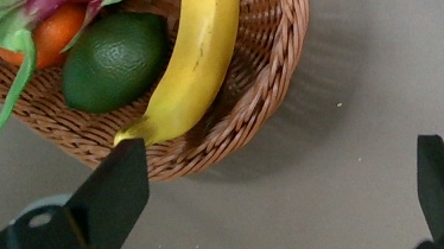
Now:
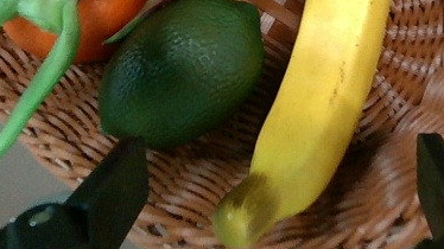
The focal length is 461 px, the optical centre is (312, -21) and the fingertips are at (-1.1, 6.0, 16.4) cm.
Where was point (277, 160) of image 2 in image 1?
[156, 107]
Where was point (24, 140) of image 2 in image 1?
[20, 118]
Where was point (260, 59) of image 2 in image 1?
[159, 48]
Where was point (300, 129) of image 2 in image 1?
[173, 88]
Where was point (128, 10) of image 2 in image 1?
[73, 28]
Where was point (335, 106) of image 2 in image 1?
[197, 71]
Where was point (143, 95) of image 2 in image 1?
[84, 82]
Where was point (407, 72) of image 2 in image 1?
[260, 42]
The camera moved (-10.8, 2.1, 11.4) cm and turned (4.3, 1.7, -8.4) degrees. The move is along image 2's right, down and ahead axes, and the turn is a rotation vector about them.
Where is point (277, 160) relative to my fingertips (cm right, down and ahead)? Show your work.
Same point in image 1: (156, 107)
Lens distortion: small
Without the rotation = (156, 107) rotated by (-4.3, -1.7, 8.4) degrees = (117, 120)
Disparity in x = 117 - 277 = -160 px
Pixels from centre = 117 - 312 = -195 px
Depth = (focal length · move right - pixels from centre · move ahead) / disparity = (461 · (-10.8) - (-195) · 11.4) / (-160) = (-4978.8 - (-2223)) / (-160) = -2755.8 / (-160) = 17.2 cm
Right of the camera = (x - centre x) · depth / focal length = (277 - 312) · 17.2 / 461 = -1.3 cm
Down from the camera = (y - centre y) · depth / focal length = (160 - (-21)) · 17.2 / 461 = 6.8 cm
From the fingertips = (right, down, depth) - fingertips = (-1.3, 6.8, 17.2) - (-1.1, 6.0, 16.4) = (-0.2, 0.8, 0.8) cm
Would the fingertips close on that exact spot? maybe
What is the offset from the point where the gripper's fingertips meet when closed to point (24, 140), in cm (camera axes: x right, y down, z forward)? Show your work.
Same point in image 1: (20, 118)
Lens distortion: small
Without the rotation = (20, 118) rotated by (-4.3, -1.7, 8.4) degrees = (-27, 112)
Disparity in x = -27 - 24 = -51 px
Pixels from centre = -27 - 312 = -339 px
Depth = (focal length · move right - pixels from centre · move ahead) / disparity = (461 · (-10.8) - (-339) · 11.4) / (-51) = (-4978.8 - (-3864.6)) / (-51) = -1114.2 / (-51) = 21.8 cm
Right of the camera ≈ -13.8 cm
Down from the camera ≈ 7.7 cm
From the fingertips = (right, down, depth) - fingertips = (-13.8, 7.7, 21.8) - (-1.1, 6.0, 16.4) = (-12.7, 1.7, 5.4) cm
Would the fingertips close on that exact spot? no
